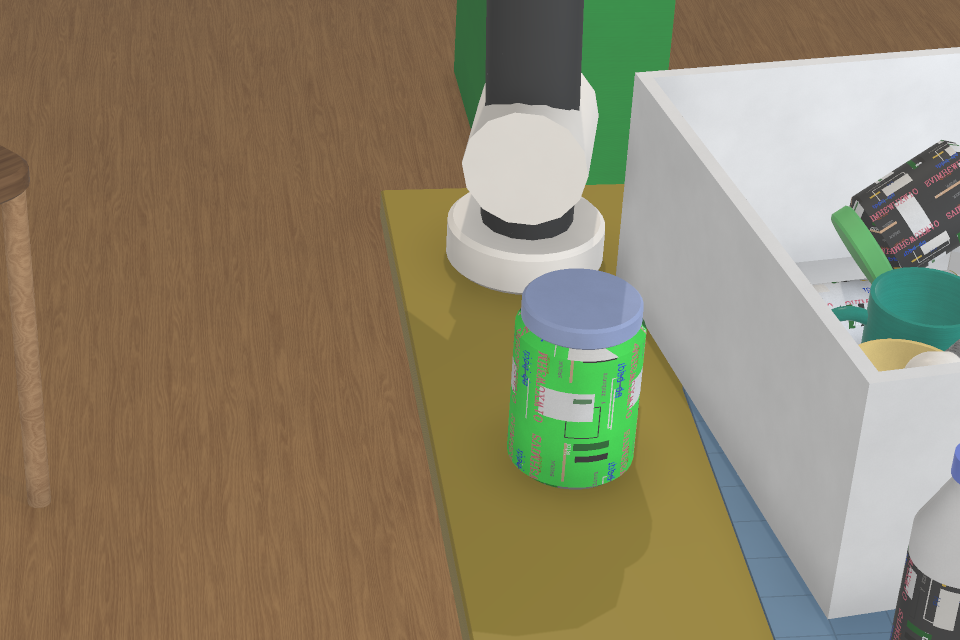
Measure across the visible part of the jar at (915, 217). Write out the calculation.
Actual size ≈ 6.7 cm
Endpoints: (888, 173), (940, 256)
Size in pixels = √((940 - 888)² + (256 - 173)²) = 98 px
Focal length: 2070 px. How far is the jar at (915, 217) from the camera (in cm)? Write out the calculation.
Distance from the camera = focal length · actual size / size in pixels = 2070 · 6.7 / 98 = 141.5 cm
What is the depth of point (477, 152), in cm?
148.6
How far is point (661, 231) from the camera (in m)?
1.449
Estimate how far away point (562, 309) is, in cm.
129.0
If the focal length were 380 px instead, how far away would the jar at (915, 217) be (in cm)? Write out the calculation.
Distance from the camera = focal length · actual size / size in pixels = 380 · 6.7 / 98 = 26.0 cm
